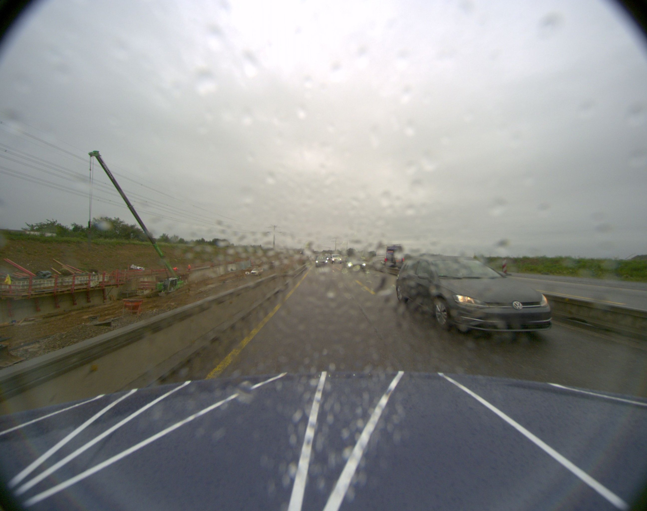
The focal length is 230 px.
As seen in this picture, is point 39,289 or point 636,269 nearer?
point 636,269

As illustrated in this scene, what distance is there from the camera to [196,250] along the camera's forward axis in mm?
70199

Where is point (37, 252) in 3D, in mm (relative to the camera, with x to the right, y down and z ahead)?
(-39542, -729, 31241)

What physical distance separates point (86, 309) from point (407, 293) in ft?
129

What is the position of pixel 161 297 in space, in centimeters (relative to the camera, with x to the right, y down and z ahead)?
(-2372, 564, 3291)

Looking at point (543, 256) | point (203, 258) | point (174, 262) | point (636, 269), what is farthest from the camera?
point (203, 258)

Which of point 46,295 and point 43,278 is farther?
point 43,278

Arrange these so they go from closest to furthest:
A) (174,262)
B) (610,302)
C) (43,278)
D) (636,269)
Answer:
(610,302) < (636,269) < (43,278) < (174,262)

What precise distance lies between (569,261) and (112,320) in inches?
1581

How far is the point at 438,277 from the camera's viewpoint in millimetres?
6607

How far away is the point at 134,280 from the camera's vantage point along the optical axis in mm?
37297

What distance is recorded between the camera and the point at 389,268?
70.6 ft

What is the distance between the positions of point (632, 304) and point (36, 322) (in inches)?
1691

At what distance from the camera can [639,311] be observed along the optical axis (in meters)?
6.27

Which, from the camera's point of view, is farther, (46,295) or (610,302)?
(46,295)

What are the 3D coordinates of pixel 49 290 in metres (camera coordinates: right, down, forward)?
(-29.40, 3.51, 24.27)

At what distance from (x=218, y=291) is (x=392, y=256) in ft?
93.7

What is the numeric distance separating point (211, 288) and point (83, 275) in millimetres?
16453

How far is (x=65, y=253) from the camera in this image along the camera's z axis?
112 ft

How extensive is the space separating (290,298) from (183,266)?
181 feet

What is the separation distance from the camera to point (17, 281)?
25.1 metres

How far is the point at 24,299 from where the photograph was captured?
72.8 feet

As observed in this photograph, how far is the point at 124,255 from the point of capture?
4344 centimetres
